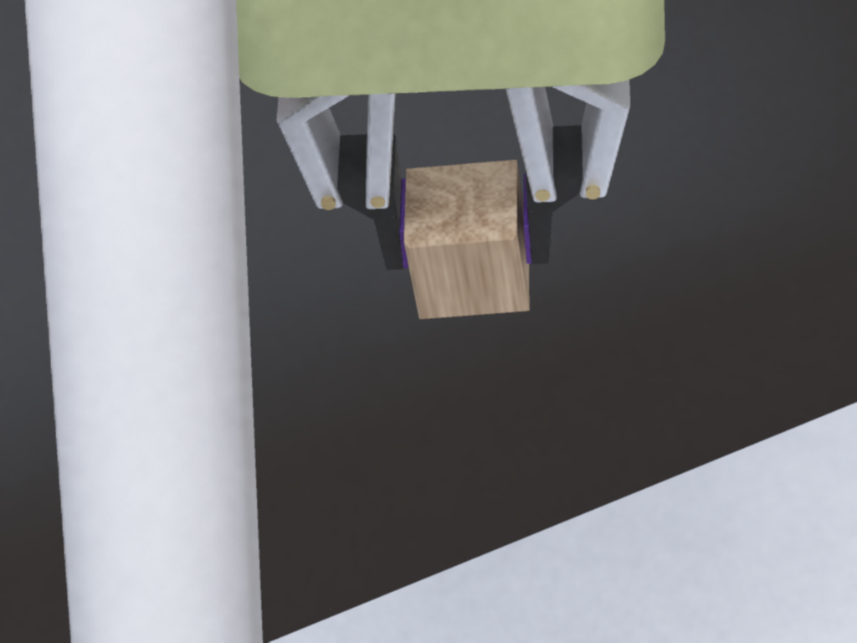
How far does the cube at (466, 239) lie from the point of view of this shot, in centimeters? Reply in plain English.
Depth: 90.4 cm.
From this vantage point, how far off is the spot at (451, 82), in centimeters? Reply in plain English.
I'd estimate 84.7 cm.
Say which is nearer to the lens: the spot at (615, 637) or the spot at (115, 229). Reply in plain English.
The spot at (115, 229) is nearer.
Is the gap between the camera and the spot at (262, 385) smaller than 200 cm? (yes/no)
yes
